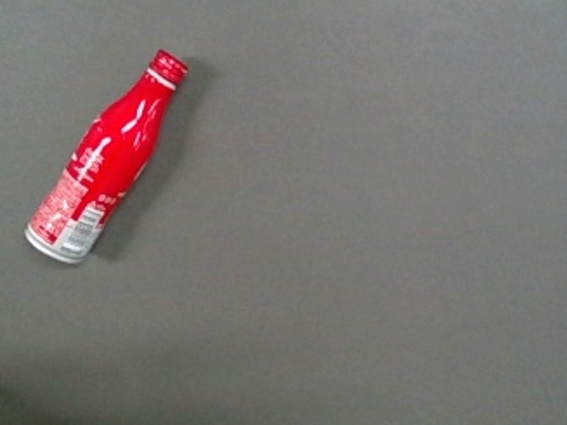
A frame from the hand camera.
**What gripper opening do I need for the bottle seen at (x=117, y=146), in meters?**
0.05 m

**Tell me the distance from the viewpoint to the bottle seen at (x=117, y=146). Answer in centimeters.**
52 cm

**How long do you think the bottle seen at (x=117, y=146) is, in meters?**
0.19 m

